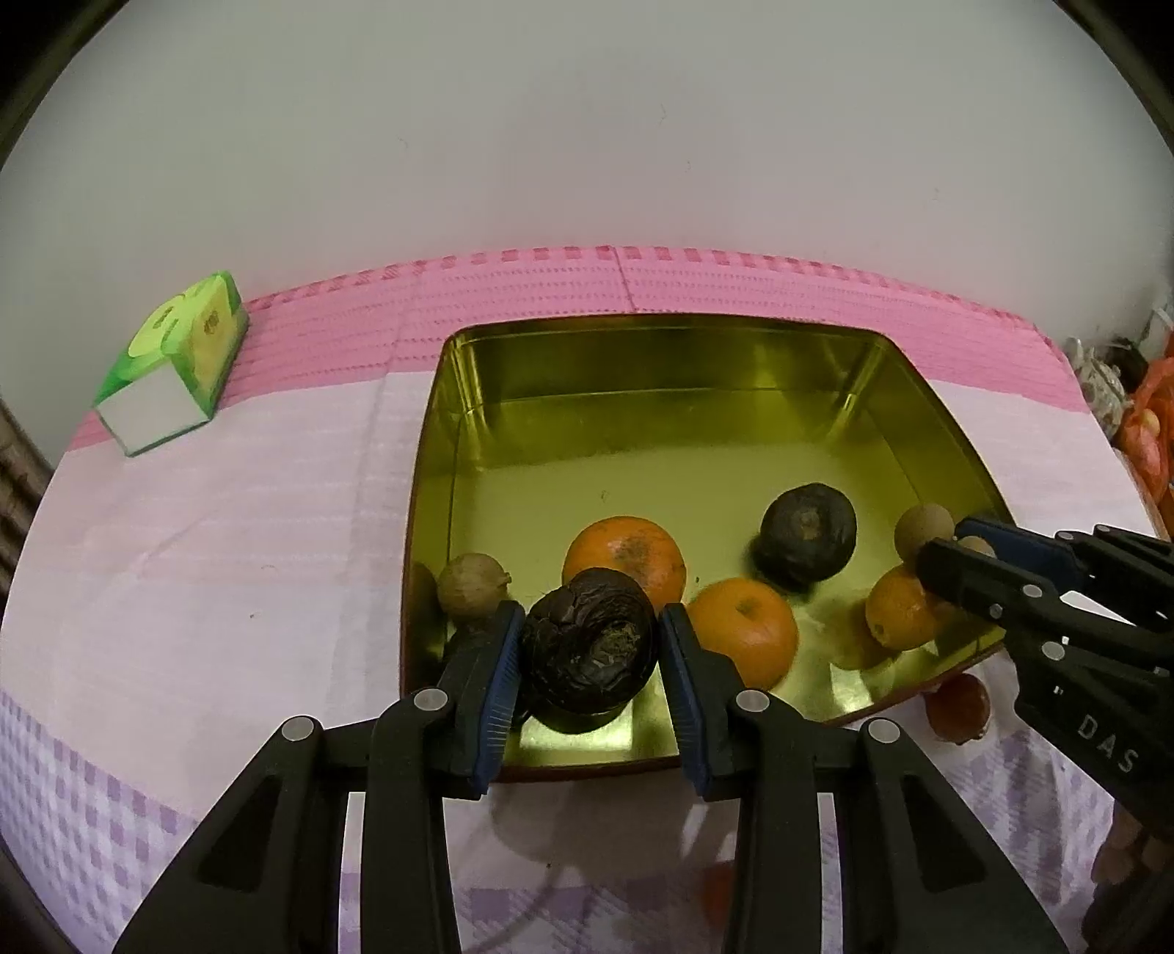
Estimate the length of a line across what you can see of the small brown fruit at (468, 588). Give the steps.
Real size ≈ 2.5 cm
Edge pixels: (442, 609), (500, 563)
Apparent size = sqrt((500 - 442)^2 + (609 - 563)^2) = 74 px
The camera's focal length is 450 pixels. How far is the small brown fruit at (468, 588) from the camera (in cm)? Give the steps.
Depth = focal length * real size / apparent size = 450 * 2.5 / 74 = 15.2 cm
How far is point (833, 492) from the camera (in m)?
0.159
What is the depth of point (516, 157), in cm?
26.9
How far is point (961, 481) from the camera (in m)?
0.159
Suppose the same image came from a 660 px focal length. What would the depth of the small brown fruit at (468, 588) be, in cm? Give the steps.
Depth = focal length * real size / apparent size = 660 * 2.5 / 74 = 22.3 cm
